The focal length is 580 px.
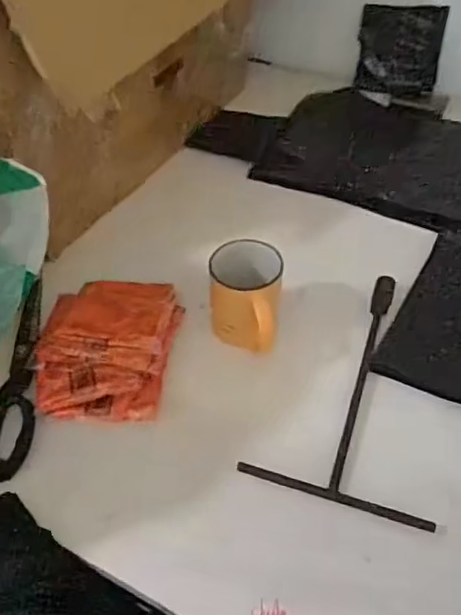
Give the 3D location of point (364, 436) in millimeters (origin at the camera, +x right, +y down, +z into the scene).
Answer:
(133, 133, 600)

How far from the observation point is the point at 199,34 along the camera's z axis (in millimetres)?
850

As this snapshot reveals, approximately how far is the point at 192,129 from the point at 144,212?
0.686ft

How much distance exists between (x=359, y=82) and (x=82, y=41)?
20.42 inches

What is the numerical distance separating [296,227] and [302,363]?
22.3cm

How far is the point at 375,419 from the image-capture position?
2.005ft

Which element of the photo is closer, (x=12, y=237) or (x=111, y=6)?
(x=12, y=237)

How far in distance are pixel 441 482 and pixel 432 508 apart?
0.03 meters

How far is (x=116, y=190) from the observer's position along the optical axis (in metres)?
0.83

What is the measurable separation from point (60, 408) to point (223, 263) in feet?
0.77

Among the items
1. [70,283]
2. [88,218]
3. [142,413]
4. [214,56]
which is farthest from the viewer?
[214,56]

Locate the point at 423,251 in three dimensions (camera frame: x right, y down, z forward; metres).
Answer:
(0.235, -0.066, 0.761)

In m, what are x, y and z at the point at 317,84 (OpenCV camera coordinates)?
(0.152, -0.407, 1.129)

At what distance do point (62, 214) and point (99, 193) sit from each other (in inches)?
2.82

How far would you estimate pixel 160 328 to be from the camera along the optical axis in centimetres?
63.3

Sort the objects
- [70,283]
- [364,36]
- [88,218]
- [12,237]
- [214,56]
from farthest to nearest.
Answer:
[364,36]
[214,56]
[88,218]
[70,283]
[12,237]

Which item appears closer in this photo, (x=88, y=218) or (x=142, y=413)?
(x=142, y=413)

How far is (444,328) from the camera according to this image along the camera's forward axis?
26.56 inches

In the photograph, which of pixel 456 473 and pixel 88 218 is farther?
pixel 88 218

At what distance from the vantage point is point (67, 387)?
60.2cm

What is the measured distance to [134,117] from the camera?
80.5cm

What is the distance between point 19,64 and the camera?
2.001 ft

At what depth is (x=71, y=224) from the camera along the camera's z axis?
2.559ft
